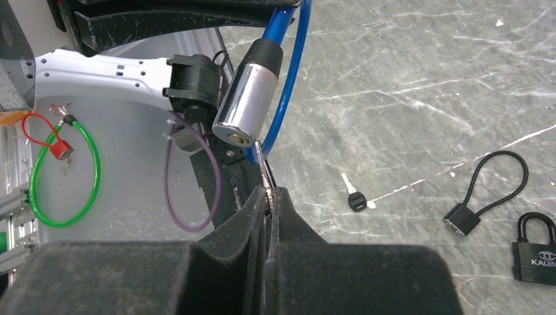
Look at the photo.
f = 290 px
distance from camera to the spot at pixel (139, 211), in inches?
21.0
What's the camera depth reading for the spot at pixel (454, 209), in inches?
15.5
Tell me how far into the scene the spot at pixel (316, 185) sits, measured from the camera. Give it in inches.
18.3
Where along the depth axis is the spot at pixel (90, 178), counting from the camera, in inches?
22.9
What depth would a depth sensor at the camera report for the spot at pixel (258, 241), in inches?
3.2
